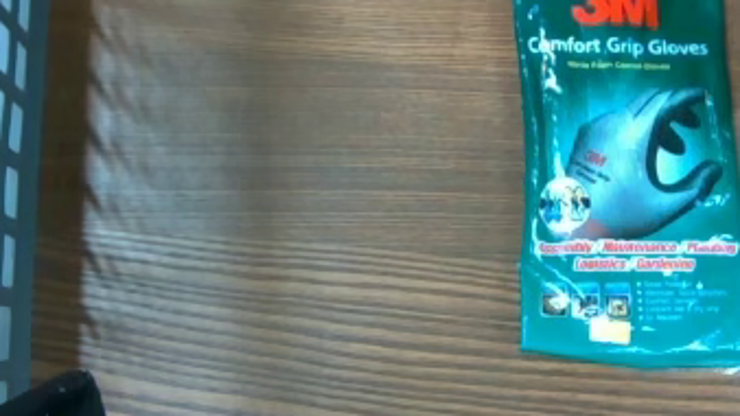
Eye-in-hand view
Q: Between pixel (585, 366) and pixel (500, 20), what's the distance, in millimeters? No need to be exact. Don't use digits.
A: Two hundred twenty-one millimetres.
Q: Between pixel (239, 272) and pixel (103, 167), what's the distance, in millimeters? No need to be exact. Don't use digits.
A: One hundred eight millimetres.
Q: Between pixel (727, 97) and pixel (171, 104), what's the distance, in millimeters? No need to be exact. Don't use digits.
A: Three hundred forty-seven millimetres.
Q: So how far away from us is pixel (500, 20) in this picture, in millimeters? No need to be exact. Don't use digits.
A: Four hundred fifty millimetres.
Q: At what distance from the camera does pixel (103, 167) appear, in millimeters? No need to be exact. Don't use digits.
A: Four hundred fifty-two millimetres.
